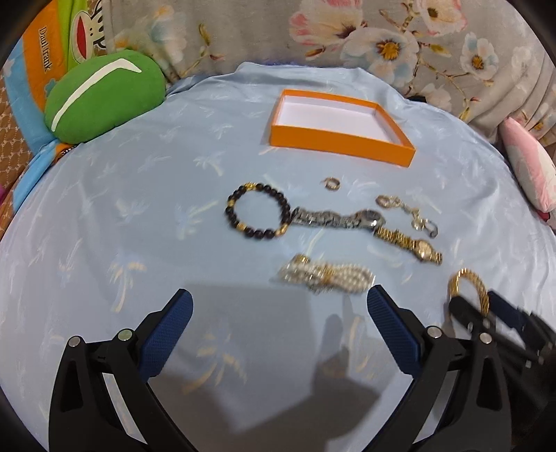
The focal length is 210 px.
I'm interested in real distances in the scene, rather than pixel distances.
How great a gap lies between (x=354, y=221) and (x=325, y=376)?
5.16 inches

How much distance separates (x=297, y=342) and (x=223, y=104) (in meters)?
0.43

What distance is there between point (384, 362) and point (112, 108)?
0.63 metres

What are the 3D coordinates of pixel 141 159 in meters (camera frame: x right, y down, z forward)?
(-0.197, -0.096, 0.252)

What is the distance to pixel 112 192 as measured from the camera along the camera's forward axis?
0.20 metres

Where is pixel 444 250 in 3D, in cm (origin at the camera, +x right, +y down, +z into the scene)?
(17.3, 2.5, 17.1)

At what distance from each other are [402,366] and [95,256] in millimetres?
241

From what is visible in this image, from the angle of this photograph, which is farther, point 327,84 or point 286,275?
point 327,84

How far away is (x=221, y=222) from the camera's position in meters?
0.18

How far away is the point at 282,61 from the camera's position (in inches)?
17.49

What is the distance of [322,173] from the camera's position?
9.35 inches

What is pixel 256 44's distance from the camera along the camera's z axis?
0.40 m

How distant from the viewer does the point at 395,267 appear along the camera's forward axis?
0.519 feet

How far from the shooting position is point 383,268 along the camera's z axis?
0.16 meters

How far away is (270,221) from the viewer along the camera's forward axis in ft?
0.61

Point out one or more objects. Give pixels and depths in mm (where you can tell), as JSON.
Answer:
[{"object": "silver watch", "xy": [341, 218], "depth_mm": 184}, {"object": "pearl bracelet", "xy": [326, 276]}, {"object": "black bead bracelet", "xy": [257, 216]}, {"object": "green cushion", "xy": [104, 93]}]

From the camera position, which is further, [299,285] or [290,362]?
[299,285]

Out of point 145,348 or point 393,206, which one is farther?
point 393,206
